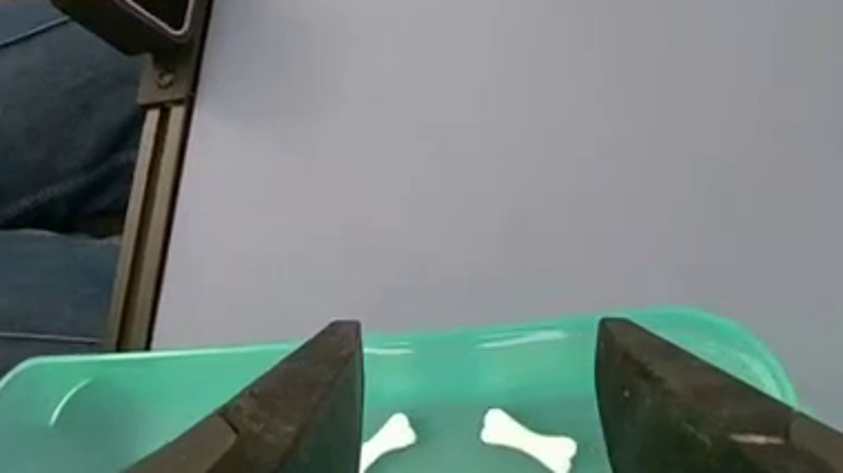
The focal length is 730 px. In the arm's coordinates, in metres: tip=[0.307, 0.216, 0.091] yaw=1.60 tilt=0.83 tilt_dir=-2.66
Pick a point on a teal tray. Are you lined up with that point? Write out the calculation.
Teal tray: at (154, 403)
Where the gripper would land, going straight down: (608, 423)
Error right in the image ≈ -0.125 m
Error up in the image ≈ 0.008 m
Image right, in the arm's axes = (cos(yaw), sin(yaw)) = (cos(1.60), sin(1.60)) = (-0.029, 1.000)
Image up, in the arm's axes = (-sin(yaw), cos(yaw)) = (-1.000, -0.029)
Move = error right × image right + error up × image up = -0.125 × (-0.029, 1.000) + 0.008 × (-1.000, -0.029) = (-0.004, -0.125) m
New position = tip + move = (0.307, 0.216) + (-0.004, -0.125) = (0.303, 0.091) m
Distance to move = √((-0.004)² + (-0.125)²) = 0.125 m
Lined up (within 0.02 m)? 0.125 ≥ 0.02, so no
